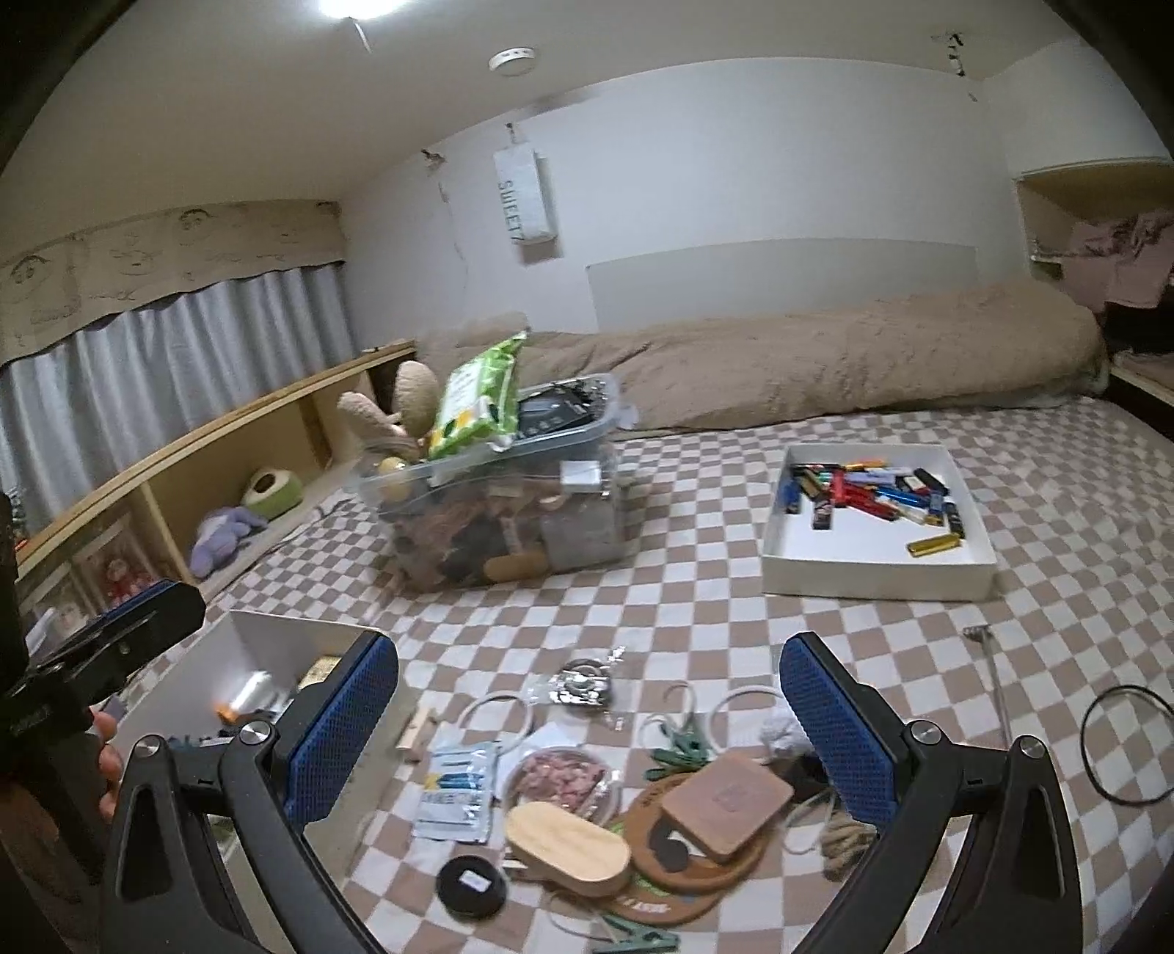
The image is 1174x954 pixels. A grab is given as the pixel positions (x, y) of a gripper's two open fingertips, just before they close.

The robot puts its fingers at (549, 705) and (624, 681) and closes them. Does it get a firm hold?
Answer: Yes

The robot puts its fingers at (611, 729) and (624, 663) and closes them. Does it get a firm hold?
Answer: No

